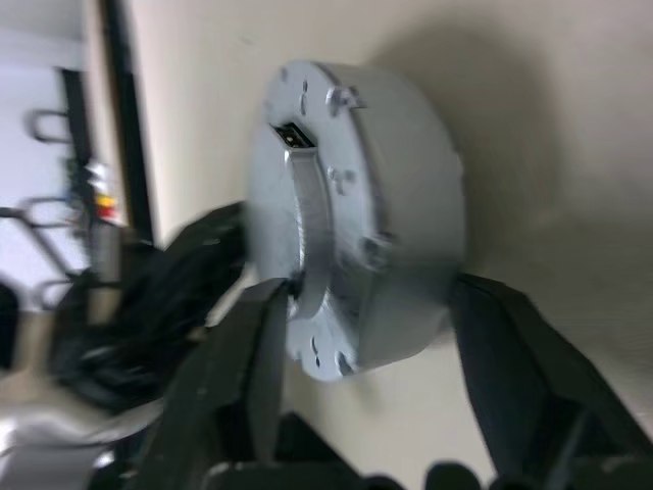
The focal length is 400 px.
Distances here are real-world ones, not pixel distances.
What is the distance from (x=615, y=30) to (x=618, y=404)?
0.07m

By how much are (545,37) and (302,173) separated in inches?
2.43

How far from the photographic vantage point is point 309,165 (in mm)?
105

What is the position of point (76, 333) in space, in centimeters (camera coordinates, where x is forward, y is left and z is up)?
(14.9, 9.3, -3.3)

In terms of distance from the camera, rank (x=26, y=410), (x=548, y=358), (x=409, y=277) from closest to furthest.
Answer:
(x=548, y=358) < (x=409, y=277) < (x=26, y=410)

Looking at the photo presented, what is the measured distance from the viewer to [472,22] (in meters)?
0.10

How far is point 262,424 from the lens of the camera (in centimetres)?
7.1

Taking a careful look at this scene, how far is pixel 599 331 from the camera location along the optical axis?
0.273 feet

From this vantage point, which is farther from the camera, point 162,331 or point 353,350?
point 162,331

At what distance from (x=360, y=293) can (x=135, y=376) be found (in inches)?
4.38

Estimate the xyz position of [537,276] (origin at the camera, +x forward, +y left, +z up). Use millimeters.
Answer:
(92, -50, -7)

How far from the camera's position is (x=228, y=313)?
84 millimetres

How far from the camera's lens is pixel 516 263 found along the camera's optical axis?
9.6 cm

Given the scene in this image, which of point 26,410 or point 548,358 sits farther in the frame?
point 26,410

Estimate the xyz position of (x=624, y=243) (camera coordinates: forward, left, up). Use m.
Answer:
(0.077, -0.059, 0.000)

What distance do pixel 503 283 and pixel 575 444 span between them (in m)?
0.04

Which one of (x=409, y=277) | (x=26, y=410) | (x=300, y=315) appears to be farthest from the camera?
(x=26, y=410)

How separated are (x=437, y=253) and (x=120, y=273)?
0.419 ft

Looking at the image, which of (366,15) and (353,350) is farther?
(366,15)

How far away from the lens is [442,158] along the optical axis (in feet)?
0.31

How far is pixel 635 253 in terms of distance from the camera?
7.6 cm

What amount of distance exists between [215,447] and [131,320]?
0.10 m

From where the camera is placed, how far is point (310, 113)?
10.6 centimetres
